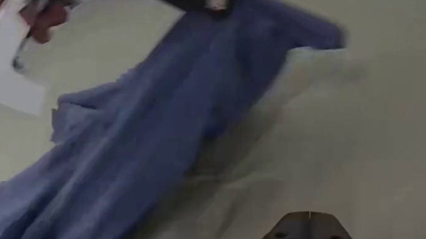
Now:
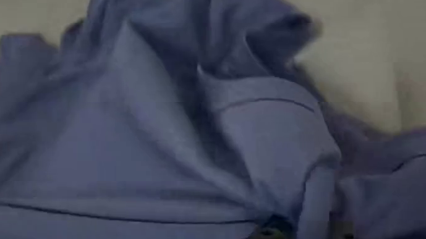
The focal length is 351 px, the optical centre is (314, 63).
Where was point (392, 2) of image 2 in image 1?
out of view
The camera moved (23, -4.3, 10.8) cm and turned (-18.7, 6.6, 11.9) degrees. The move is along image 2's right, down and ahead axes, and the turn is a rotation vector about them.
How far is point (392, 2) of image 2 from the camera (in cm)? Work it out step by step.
Same point in image 1: out of view, so can't triangulate
Depth by eye ≈ 23.5 cm
